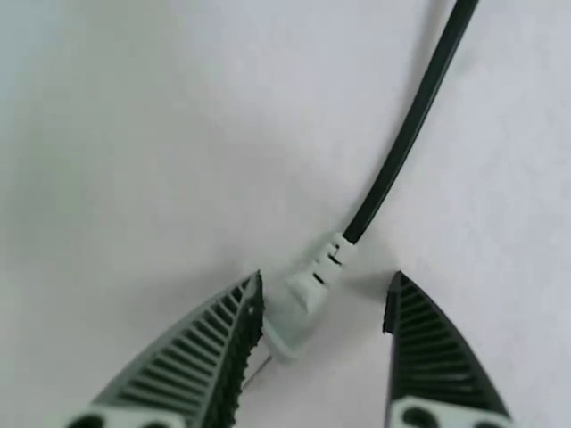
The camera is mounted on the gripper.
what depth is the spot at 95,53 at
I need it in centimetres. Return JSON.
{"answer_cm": 13}
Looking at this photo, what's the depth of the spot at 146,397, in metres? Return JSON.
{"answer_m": 0.08}
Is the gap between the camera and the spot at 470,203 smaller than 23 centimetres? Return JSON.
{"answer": true}
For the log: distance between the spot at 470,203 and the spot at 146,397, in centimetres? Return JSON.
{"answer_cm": 10}
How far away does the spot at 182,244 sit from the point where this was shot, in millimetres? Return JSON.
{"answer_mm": 146}
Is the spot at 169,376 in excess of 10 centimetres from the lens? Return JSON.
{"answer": false}
